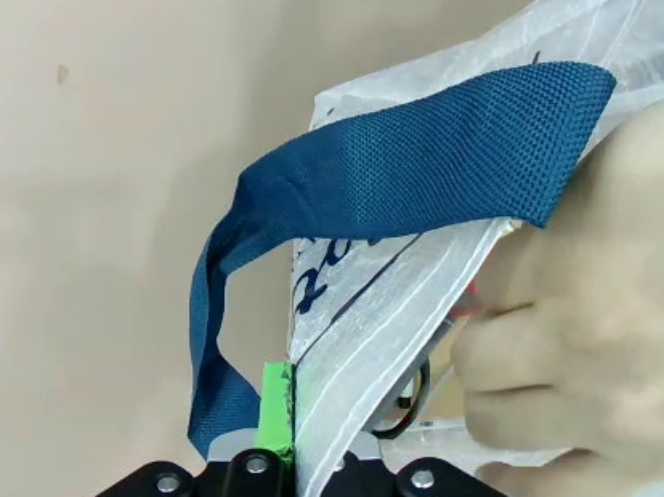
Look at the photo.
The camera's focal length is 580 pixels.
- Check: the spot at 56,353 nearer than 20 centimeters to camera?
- No
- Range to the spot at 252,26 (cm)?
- 37.2 centimeters
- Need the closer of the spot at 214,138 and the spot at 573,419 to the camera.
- The spot at 573,419
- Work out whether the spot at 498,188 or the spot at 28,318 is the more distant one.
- The spot at 28,318
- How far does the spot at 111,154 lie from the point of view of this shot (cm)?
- 35.4 centimeters
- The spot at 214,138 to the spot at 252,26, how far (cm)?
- 8.2 centimeters
